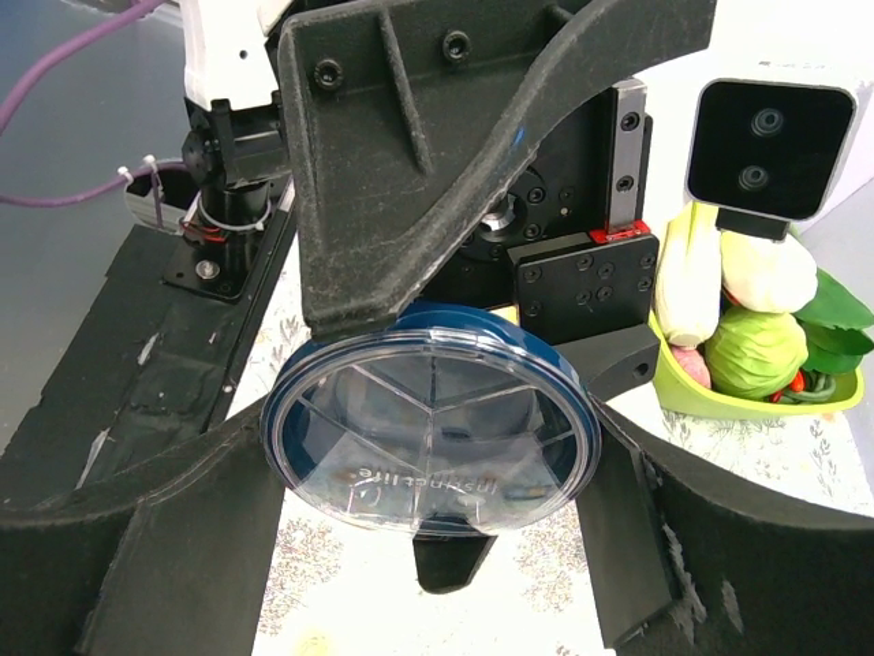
The physical width of the lid comes out to 6.7 cm.
Seen from the camera, the lid lies at a depth of 11.0 cm.
The image puts the green leaf at (x=836, y=340) at a depth of 55.7 cm.
